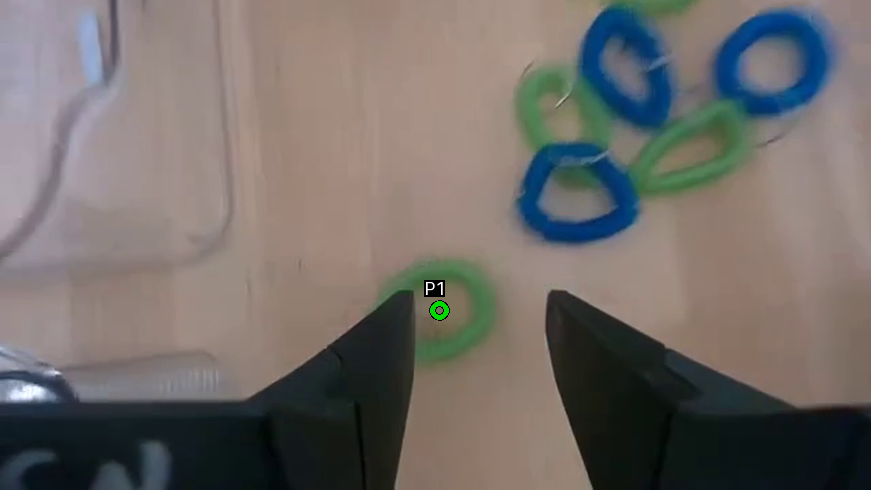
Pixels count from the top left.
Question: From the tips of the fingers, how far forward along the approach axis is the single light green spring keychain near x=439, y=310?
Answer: Approx. 83 mm

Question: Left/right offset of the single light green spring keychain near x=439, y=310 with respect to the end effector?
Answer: 8 mm to the left

